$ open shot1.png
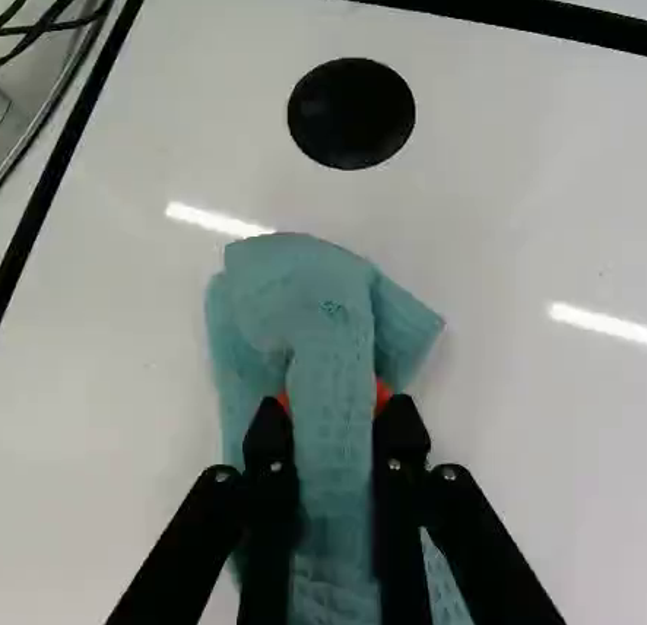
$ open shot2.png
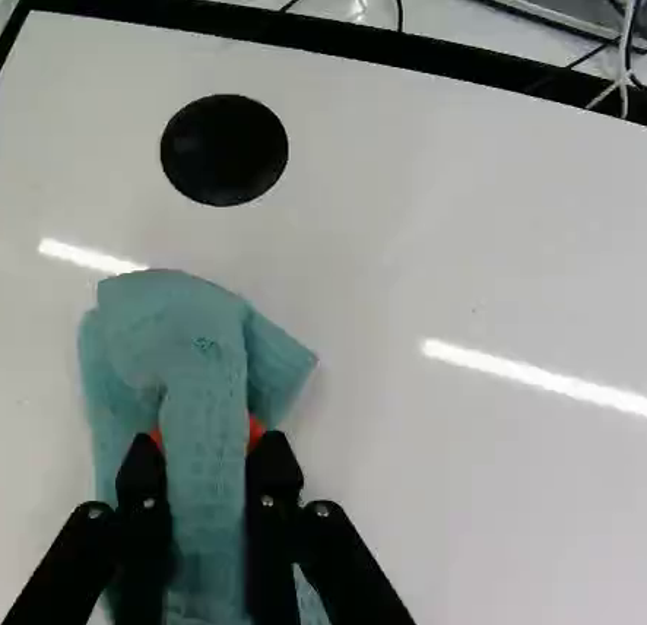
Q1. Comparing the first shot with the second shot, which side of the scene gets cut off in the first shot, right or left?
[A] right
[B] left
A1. [A] right

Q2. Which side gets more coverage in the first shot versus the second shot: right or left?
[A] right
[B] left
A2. [B] left

